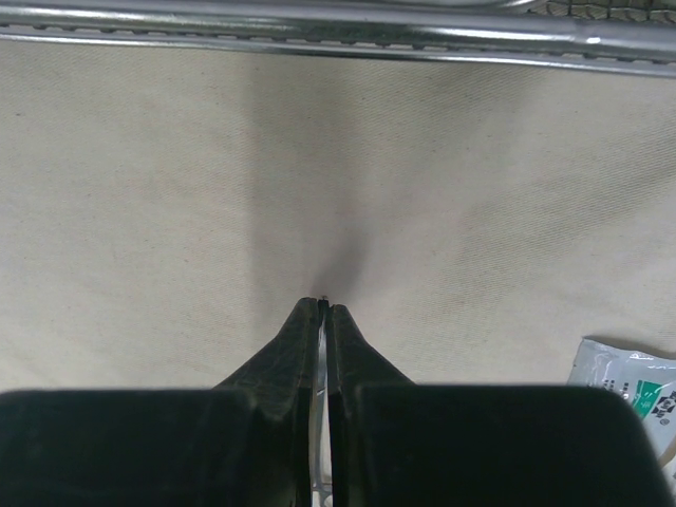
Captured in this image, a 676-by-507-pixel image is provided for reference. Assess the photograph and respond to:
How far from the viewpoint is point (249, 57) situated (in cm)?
12.6

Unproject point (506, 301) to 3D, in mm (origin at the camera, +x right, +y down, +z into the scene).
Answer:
(59, 17, 161)

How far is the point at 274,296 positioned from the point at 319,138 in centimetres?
5.8

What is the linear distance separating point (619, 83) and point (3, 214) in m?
0.194

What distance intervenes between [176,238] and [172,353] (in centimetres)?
5.1

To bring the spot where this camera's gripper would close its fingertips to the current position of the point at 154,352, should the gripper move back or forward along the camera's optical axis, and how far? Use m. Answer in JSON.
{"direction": "forward", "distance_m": 0.027}

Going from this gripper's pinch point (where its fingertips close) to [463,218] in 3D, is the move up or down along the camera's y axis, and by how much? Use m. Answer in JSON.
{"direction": "up", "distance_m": 0.031}

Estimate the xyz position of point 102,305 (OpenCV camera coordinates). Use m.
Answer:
(-0.087, 0.019, 0.166)

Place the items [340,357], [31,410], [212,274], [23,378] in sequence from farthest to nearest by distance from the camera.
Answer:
[23,378], [212,274], [340,357], [31,410]

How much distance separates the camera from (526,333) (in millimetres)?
167

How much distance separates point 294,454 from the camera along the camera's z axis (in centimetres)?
5.1

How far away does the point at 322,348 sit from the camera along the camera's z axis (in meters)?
0.107

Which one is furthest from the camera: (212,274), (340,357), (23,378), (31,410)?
(23,378)

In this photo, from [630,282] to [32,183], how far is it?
201mm

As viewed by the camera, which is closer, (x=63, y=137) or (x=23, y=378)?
(x=63, y=137)

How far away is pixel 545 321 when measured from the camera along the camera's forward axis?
0.164m

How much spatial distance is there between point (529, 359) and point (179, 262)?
0.438ft

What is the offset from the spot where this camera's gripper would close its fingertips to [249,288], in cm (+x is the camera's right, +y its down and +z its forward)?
(-2.6, -0.7, 1.2)

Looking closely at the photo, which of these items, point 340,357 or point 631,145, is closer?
point 340,357

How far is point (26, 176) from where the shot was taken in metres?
0.144

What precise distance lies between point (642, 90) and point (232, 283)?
138mm

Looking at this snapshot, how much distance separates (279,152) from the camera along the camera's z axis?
0.138m

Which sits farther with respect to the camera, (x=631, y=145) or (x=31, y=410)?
(x=631, y=145)

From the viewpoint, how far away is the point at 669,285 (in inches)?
6.14

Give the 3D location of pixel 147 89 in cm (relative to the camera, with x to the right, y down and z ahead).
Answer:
(-5.5, -4.7, 13.0)

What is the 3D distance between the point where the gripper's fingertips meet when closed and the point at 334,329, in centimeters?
3.4

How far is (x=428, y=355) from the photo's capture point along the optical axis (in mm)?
173
